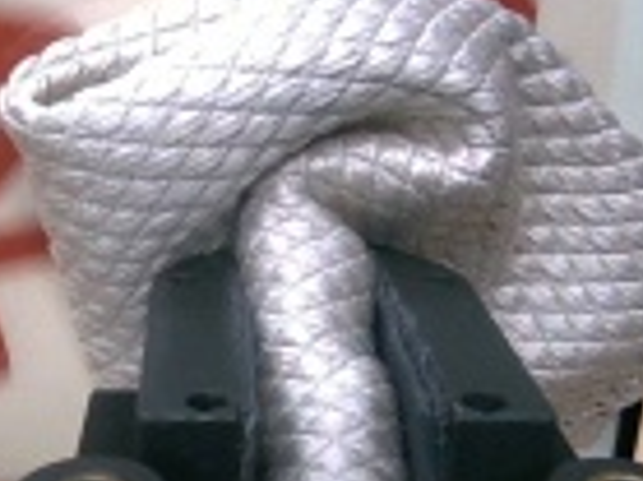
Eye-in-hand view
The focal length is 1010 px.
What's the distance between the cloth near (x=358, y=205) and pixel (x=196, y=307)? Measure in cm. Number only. 2.0
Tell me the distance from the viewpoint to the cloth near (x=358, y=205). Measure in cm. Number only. 10.0
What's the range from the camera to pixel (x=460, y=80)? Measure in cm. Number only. 9.4
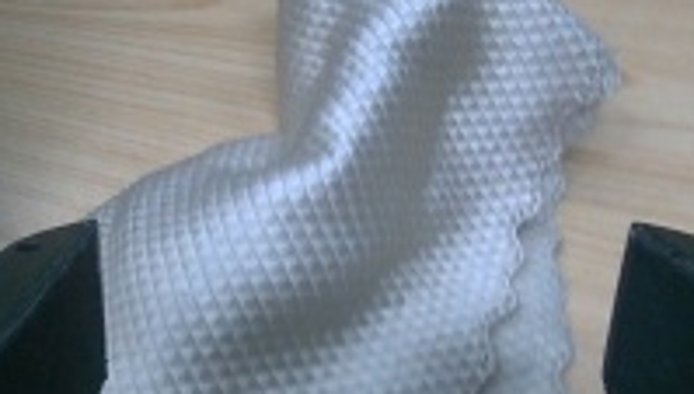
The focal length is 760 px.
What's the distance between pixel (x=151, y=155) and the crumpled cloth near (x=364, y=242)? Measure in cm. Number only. 6.8
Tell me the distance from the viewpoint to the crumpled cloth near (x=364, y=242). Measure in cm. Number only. 14.4
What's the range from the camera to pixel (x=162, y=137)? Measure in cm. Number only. 18.9
